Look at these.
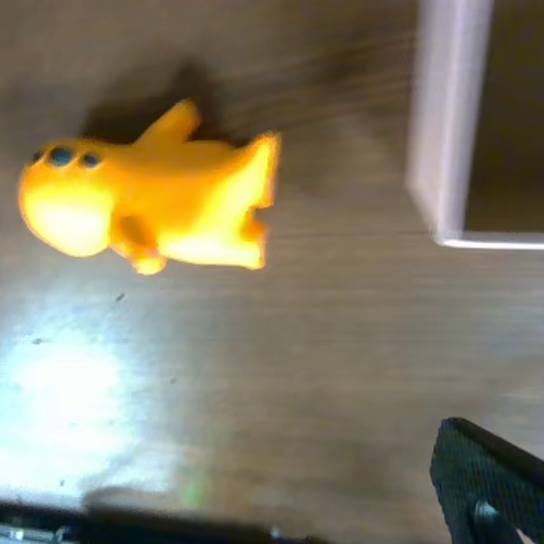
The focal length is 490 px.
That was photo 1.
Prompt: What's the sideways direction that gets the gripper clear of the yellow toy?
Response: Right

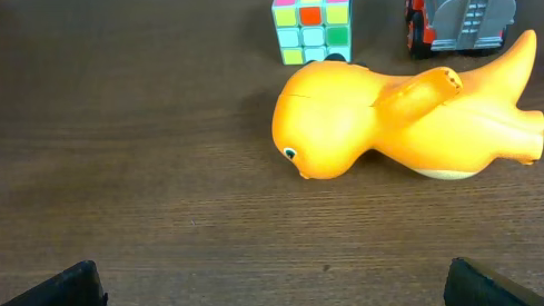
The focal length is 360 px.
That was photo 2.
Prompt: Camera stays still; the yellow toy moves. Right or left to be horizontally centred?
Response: Left

